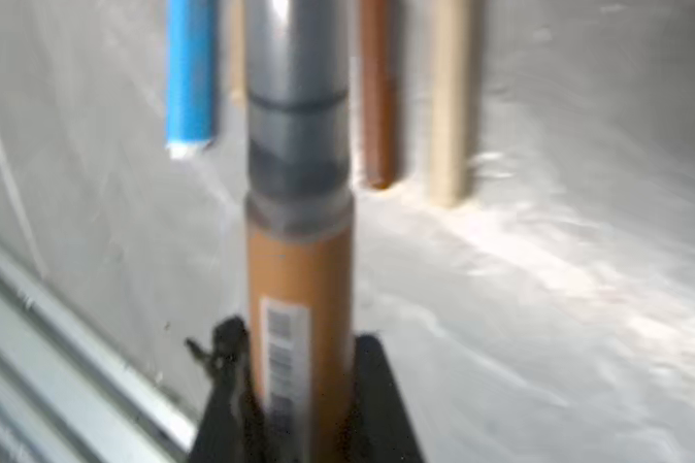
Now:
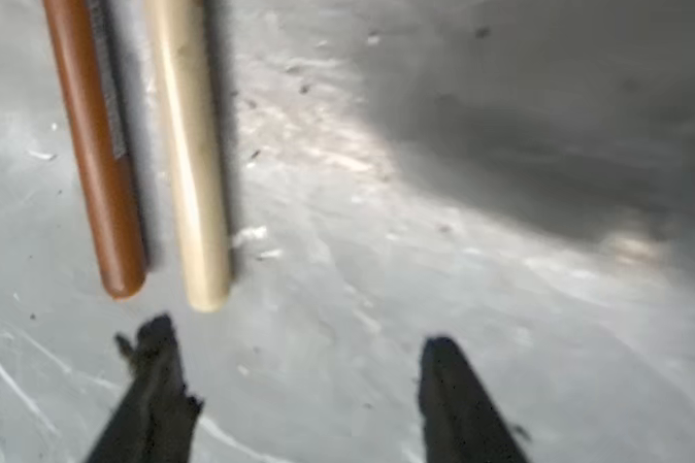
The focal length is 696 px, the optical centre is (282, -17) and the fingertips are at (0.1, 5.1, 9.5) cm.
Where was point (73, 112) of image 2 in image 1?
[361, 37]
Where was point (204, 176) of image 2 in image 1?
[456, 103]
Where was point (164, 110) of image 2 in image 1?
[431, 46]
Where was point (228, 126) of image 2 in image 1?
[481, 68]
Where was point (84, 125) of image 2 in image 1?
[367, 48]
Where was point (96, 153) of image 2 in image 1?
[372, 70]
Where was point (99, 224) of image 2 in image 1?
[367, 127]
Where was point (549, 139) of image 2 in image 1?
out of view
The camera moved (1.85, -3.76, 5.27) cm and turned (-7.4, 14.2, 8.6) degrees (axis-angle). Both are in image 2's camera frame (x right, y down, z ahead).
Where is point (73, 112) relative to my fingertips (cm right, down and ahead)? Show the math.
Same point in image 1: (361, 37)
Lens distortion: small
Corrected for the turn = (361, 37) rotated by (7.4, -14.2, -8.6) degrees = (188, -53)
Shift in y = -53 − 112 = -165 px
Pixels from centre = -53 − (-17) = -36 px
Depth = (focal length × move down − pixels from centre × move ahead) / shift = (696 × (-3.76) − (-36) × 5.27) / (-165) = (-2616.96 − (-189.72)) / (-165) = -2427.24 / (-165) = 14.7 cm
Right of the camera = (x − centre x) × depth / focal length = (73 − 282) × 14.7 / 696 = -4.4 cm
Down from the camera = (y − centre y) × depth / focal length = (112 − (-17)) × 14.7 / 696 = 2.7 cm
Offset = (right, down, depth) − fingertips = (-4.4, 2.7, 14.7) − (0.1, 5.1, 9.5) = (-4.5, -2.4, 5.2) cm
Between the fingers? no
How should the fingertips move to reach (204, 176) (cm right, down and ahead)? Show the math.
Same point in image 1: (456, 103)
Lens distortion: small
Corrected for the turn = (456, 103) rotated by (7.4, -14.2, -8.6) degrees = (288, -4)
Shift in y = -4 − 176 = -180 px
Pixels from centre = -4 − (-17) = 13 px
Depth = (focal length × move down − pixels from centre × move ahead) / shift = (696 × (-3.76) − 13 × 5.27) / (-180) = (-2616.96 − 68.51) / (-180) = -2685.47 / (-180) = 14.9 cm
Right of the camera ≈ -1.7 cm
Down from the camera ≈ 3.9 cm
Offset = (right, down, depth) − fingertips = (-1.7, 3.9, 14.9) − (0.1, 5.1, 9.5) = (-1.8, -1.2, 5.4) cm
Between the fingers? no
